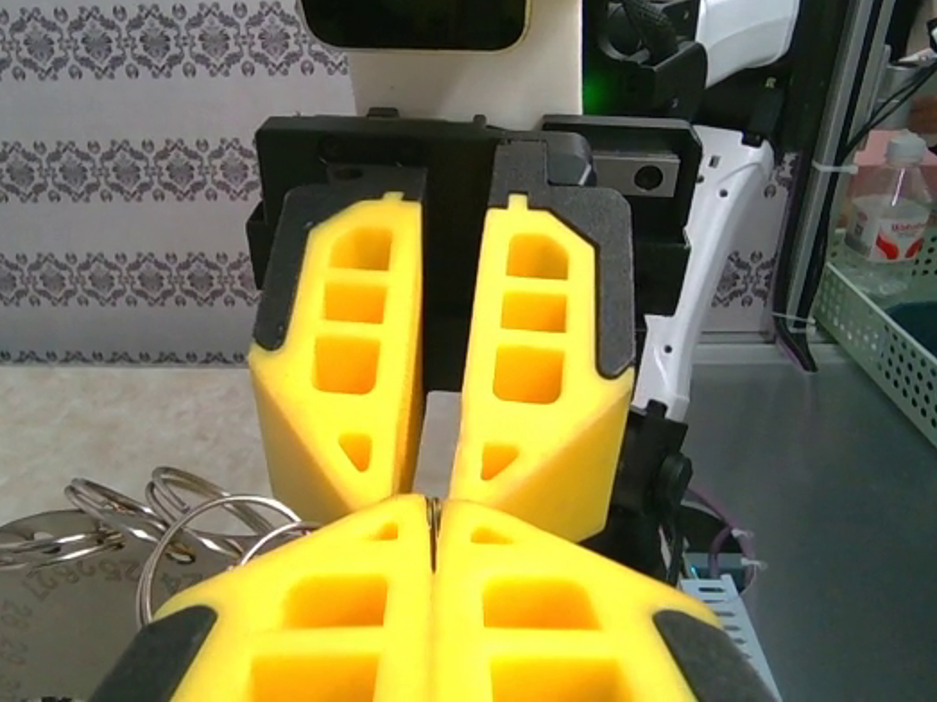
Input: Compute the real length of the bottle at pixel 893,205.
(A) 16.9 cm
(B) 171.3 cm
(C) 36.6 cm
(D) 79.2 cm
Output: (A)
Input: So how far away from us is the bottle at pixel 893,205 in this picture?
(A) 106.1 cm
(B) 71.0 cm
(C) 158.8 cm
(D) 47.4 cm
Output: (B)
